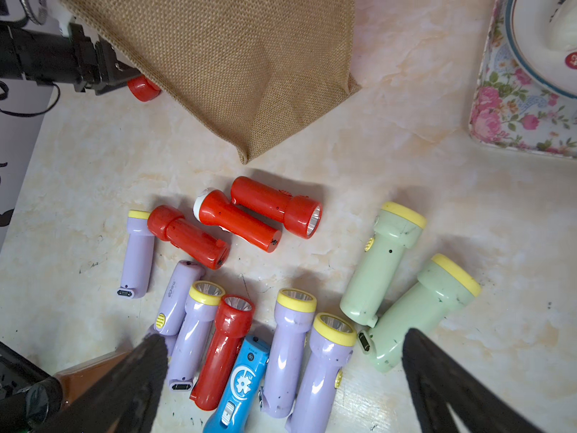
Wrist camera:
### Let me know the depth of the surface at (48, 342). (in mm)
429 mm

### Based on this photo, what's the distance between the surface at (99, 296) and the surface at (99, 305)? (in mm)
13 mm

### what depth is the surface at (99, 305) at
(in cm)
40.7 cm

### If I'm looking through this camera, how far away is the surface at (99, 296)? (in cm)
41.0 cm

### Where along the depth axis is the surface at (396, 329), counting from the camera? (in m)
0.244 m

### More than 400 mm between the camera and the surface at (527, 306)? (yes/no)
no

